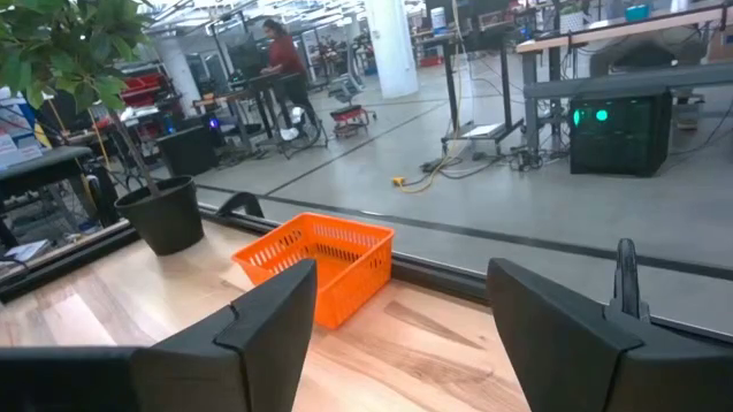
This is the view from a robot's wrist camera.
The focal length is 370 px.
How far from the camera would you say point [289, 300] is (m)?
Answer: Approx. 0.08 metres
Using depth, how far is point [289, 300] from point [709, 163] (m)?
Answer: Approx. 2.89 metres
Let me know the depth of point [503, 313]. In m, please.
Answer: Approx. 0.09 metres
For this photo, is point [709, 163] or point [295, 191] closer to the camera?
Answer: Point [709, 163]
Compute the norm of the vector from point [596, 60] to point [292, 310]. In m, please.
Answer: Approx. 3.03 metres
So how far away from us is point [596, 60] in this picture (m)?
Answer: Approx. 2.48 metres
How much distance separates the camera from point [292, 310] (m)?
Answer: Approx. 0.08 metres
